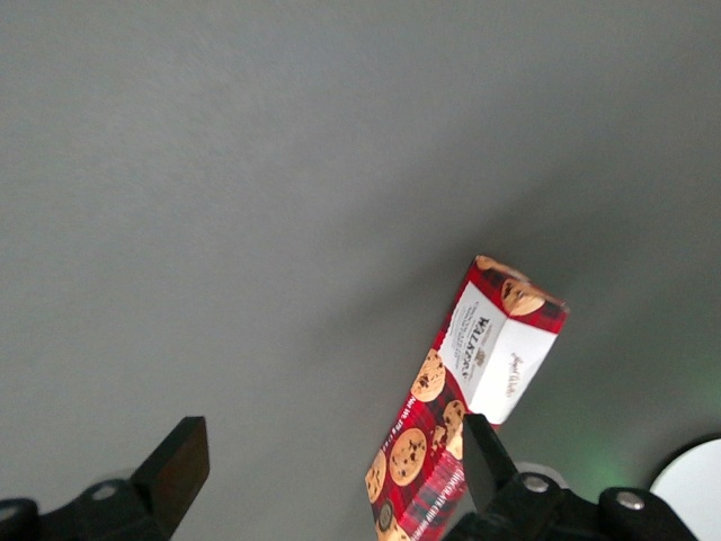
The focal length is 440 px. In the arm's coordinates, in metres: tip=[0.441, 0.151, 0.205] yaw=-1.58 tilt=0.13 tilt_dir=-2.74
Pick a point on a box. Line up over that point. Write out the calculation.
Box: pixel (471, 389)
Where the gripper would land: (334, 272)
Gap right in the image ≈ 0.095 m
Gap up in the image ≈ -0.069 m
Image right, in the arm's axes = (cos(yaw), sin(yaw)) = (cos(-1.58), sin(-1.58)) = (-0.009, -1.000)
Image up, in the arm's axes = (-sin(yaw), cos(yaw)) = (1.000, -0.009)
Move = gap right · image right + gap up · image up = 0.095 · (-0.009, -1.000) + (-0.069) · (1.000, -0.009) = (-0.070, -0.094) m
Target = tip + move = (0.441, 0.151) + (-0.070, -0.094) = (0.371, 0.057) m
Distance to move = √((-0.070)² + (-0.094)²) = 0.117 m
Already lined up (within 0.02 m)? 0.117 ≥ 0.02, so no
